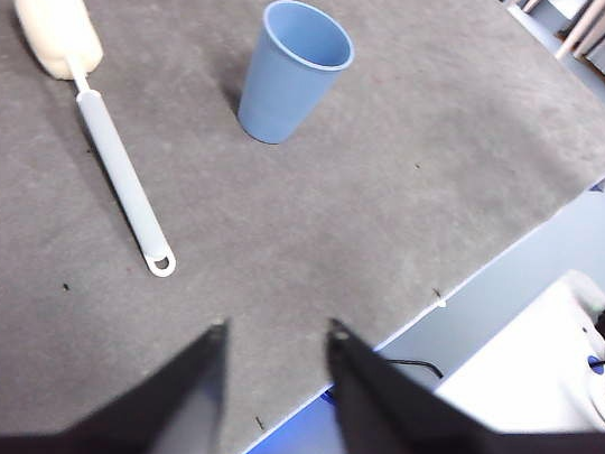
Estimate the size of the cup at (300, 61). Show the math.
Real size: about 12.3 cm
Endpoints: (278, 142), (315, 8)
Apparent size = sqrt((315 - 278)^2 + (142 - 8)^2) = 139 px
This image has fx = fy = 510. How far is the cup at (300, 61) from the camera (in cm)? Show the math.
Depth = focal length * real size / apparent size = 510 * 12.3 / 139 = 45.1 cm
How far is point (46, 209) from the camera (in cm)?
36.7
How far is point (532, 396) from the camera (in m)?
0.44
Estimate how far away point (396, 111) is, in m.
0.62
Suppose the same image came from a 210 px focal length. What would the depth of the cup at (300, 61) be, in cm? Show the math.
Depth = focal length * real size / apparent size = 210 * 12.3 / 139 = 18.6 cm
